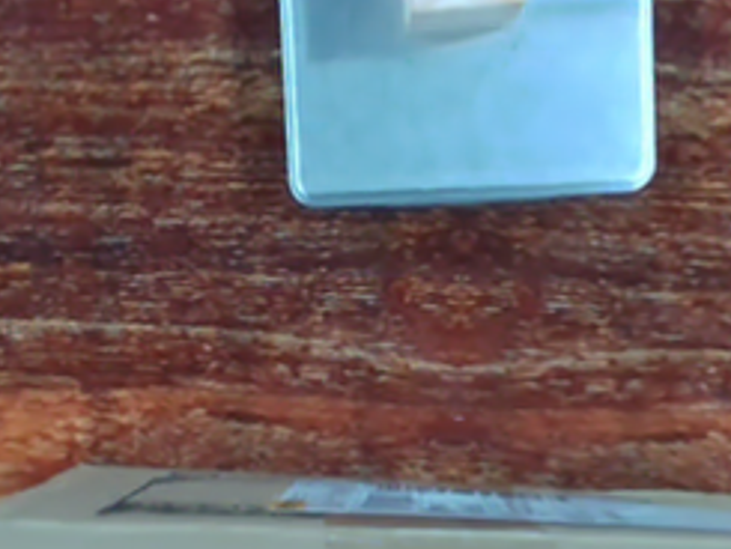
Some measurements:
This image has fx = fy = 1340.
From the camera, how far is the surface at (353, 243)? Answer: Roughly 40.8 centimetres
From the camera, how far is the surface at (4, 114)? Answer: Roughly 40.8 centimetres
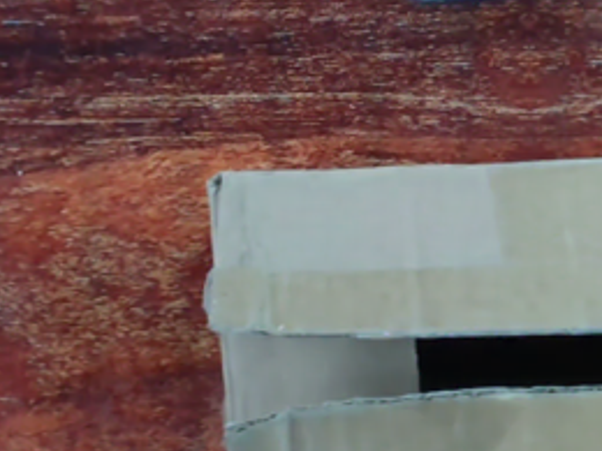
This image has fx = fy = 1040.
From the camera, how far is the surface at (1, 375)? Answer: Roughly 45.8 centimetres
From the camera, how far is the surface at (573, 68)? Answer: Roughly 43.9 centimetres
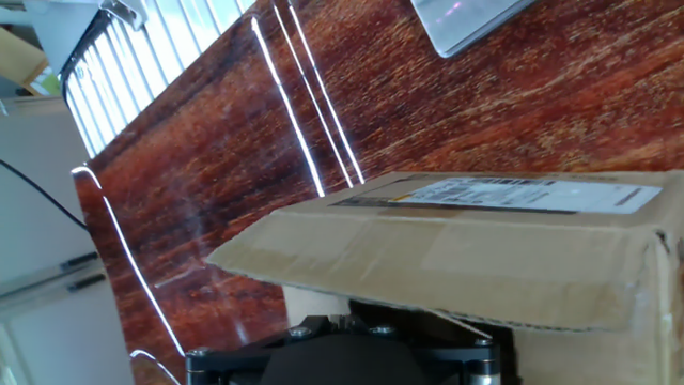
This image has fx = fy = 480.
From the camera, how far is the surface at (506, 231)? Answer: Roughly 20.4 centimetres
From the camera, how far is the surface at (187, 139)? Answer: Roughly 58.5 centimetres
